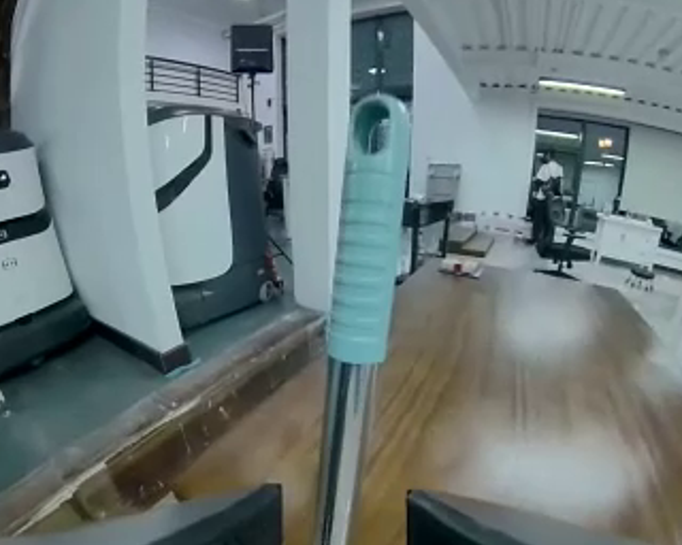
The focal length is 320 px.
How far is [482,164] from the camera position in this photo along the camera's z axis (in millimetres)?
5800

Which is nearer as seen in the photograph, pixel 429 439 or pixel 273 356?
pixel 429 439

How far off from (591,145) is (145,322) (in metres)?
6.63

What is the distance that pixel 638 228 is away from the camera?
13.059ft

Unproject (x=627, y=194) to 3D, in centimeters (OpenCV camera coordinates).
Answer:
(480.9, -150.7, 440.5)

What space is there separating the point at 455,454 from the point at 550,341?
345 millimetres

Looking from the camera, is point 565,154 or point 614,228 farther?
point 565,154

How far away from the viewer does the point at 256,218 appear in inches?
67.60

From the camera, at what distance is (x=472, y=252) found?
452.6cm

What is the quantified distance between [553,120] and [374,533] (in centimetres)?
665.9

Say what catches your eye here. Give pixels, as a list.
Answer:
- shaft (333, 482)

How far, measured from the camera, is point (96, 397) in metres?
0.97

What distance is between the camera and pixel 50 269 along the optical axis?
1204mm

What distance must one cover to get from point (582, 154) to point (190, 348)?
21.120 feet

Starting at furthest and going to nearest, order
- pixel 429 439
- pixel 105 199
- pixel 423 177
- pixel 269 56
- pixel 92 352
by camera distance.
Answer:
1. pixel 423 177
2. pixel 269 56
3. pixel 92 352
4. pixel 105 199
5. pixel 429 439

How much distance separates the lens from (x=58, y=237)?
1.34 metres

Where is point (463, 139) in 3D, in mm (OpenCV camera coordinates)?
(2306, -2594, 5861)

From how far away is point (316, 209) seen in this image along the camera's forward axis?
1615 millimetres
